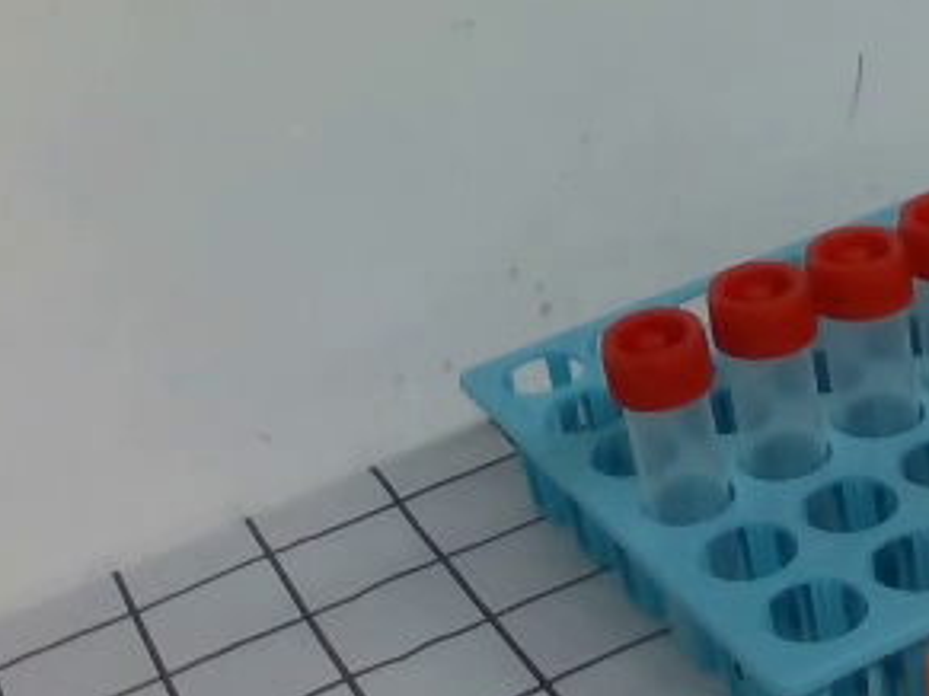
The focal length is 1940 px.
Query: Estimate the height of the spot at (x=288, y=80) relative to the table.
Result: 0.15 m.
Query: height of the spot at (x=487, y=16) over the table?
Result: 0.15 m.
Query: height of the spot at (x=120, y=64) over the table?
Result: 0.18 m.
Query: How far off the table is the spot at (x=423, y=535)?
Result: 0.00 m.
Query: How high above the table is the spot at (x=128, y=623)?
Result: 0.00 m.
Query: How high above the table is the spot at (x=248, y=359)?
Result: 0.06 m.
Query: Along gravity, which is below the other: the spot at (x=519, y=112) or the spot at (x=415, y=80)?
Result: The spot at (x=519, y=112).
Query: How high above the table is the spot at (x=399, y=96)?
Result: 0.14 m.
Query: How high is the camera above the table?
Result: 0.35 m.
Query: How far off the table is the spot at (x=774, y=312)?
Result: 0.11 m.
